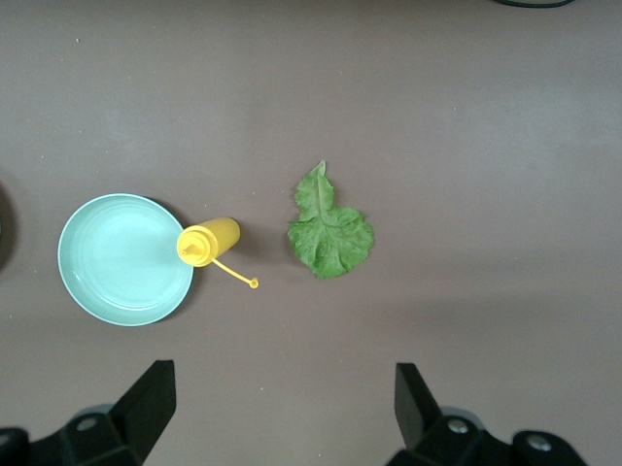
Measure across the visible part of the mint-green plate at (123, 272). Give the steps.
Real size ~ 19.7 cm
Opposite edges: (106, 195), (141, 324)
Size in pixels = sqrt((141 - 106)**2 + (324 - 195)**2) = 134 px
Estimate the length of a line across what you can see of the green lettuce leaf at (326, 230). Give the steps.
Real size ~ 14.2 cm
Opposite edges: (297, 189), (352, 267)
Size in pixels = sqrt((352 - 297)**2 + (267 - 189)**2) = 95 px
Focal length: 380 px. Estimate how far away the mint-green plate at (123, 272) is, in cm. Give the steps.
Depth = focal length * real size / size in pixels = 380 * 19.7 / 134 = 55.9 cm
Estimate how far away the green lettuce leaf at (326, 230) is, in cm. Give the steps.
Depth = focal length * real size / size in pixels = 380 * 14.2 / 95 = 56.8 cm
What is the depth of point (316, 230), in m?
0.553
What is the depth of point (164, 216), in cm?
54.6
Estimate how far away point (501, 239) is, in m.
0.565
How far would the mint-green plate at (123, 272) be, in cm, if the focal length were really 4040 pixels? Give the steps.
Depth = focal length * real size / size in pixels = 4040 * 19.7 / 134 = 593.9 cm
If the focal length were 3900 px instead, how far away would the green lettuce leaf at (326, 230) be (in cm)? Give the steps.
Depth = focal length * real size / size in pixels = 3900 * 14.2 / 95 = 582.9 cm
